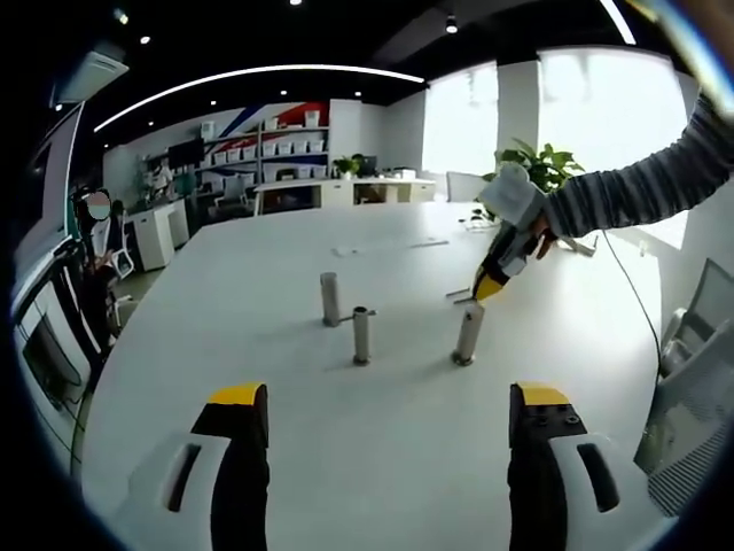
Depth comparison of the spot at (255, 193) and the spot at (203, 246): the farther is the spot at (255, 193).
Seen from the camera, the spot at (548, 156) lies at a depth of 63.8 centimetres.
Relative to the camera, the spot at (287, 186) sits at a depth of 280.2 centimetres.
